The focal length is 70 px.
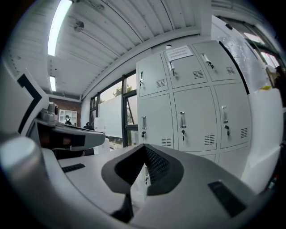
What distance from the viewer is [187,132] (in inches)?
15.39

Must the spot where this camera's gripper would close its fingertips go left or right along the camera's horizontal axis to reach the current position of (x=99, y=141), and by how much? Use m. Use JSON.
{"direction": "left", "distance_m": 0.079}

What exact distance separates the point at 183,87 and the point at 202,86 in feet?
0.454

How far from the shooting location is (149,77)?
56.8 cm

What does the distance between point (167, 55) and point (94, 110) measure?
355.9 centimetres

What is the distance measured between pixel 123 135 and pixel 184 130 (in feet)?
4.953

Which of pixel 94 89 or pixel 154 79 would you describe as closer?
pixel 154 79

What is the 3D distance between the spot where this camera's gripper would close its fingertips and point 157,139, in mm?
425

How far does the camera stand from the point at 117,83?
6.891 feet

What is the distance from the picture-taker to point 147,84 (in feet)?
1.895

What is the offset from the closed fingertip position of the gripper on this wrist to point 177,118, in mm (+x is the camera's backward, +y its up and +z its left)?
(-327, 11, -232)

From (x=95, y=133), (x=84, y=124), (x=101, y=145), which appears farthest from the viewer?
(x=84, y=124)

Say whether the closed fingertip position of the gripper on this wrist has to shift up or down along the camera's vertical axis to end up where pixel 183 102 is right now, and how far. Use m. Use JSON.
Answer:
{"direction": "up", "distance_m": 0.117}

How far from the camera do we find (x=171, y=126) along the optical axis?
0.450 meters

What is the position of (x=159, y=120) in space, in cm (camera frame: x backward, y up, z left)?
(-49.6, -5.9, -11.4)

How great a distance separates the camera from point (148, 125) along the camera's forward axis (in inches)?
21.29

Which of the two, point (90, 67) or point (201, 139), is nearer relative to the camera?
point (201, 139)

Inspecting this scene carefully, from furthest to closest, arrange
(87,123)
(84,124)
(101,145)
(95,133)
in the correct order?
(84,124), (87,123), (101,145), (95,133)

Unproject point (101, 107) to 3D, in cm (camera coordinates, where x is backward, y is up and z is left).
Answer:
(-248.0, 20.3, 173.5)

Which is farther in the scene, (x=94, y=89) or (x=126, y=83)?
(x=94, y=89)

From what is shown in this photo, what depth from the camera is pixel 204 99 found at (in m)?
0.351

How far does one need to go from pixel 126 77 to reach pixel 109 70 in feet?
1.883

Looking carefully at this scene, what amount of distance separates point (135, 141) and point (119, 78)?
6.600 ft

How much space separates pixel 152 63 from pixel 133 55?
121.9 cm

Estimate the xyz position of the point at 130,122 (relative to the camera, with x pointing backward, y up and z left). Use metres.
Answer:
(-1.771, -0.259, 0.379)

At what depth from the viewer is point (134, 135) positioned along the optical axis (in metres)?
1.731

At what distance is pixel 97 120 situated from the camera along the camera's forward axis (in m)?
1.303
